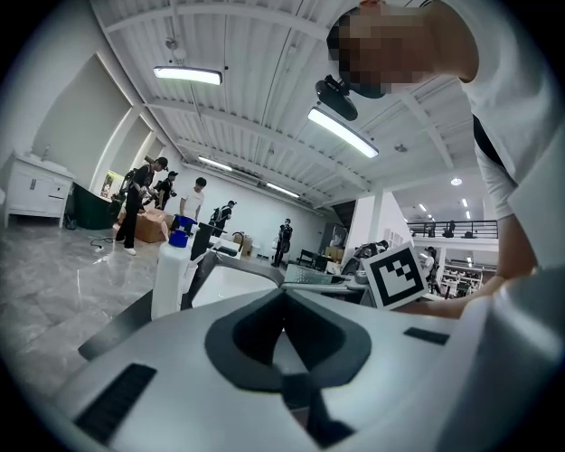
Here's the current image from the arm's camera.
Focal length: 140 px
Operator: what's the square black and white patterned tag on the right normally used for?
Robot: It's a fiducial marker, used to let a camera track position and orientation.
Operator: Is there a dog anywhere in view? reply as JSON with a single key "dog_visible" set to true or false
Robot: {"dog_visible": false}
Operator: what is distance of the point located at column 178, row 239 to the camera
Use m. No need to be exact.
Robot: About 0.2 m from the camera.
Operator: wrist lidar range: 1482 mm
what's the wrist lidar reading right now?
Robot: 1482 mm
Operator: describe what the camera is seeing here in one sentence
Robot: A fisheye view from a gripper in a large white-walled room with a metal ceiling and strip lights, with one person close on the right and several others standing in the background.
Operator: I want to know how far the point located at column 178, row 239 is from the point at column 375, row 284. Use m. No need to be exact.
Robot: Just about 0.3 m.
